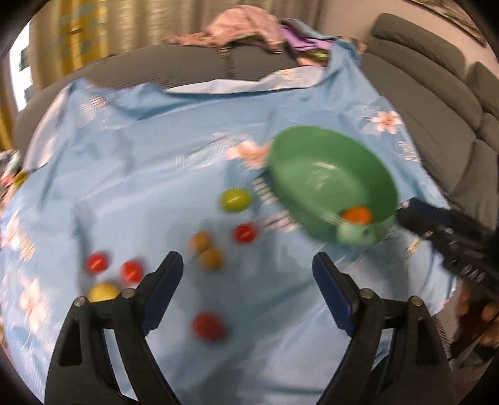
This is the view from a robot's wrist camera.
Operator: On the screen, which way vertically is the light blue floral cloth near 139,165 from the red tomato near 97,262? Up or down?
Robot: Up.
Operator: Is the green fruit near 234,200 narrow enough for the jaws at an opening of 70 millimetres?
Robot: Yep.
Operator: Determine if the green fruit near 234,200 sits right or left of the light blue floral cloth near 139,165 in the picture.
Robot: Right.
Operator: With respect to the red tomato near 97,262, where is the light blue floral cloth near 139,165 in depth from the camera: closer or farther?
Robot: Farther.
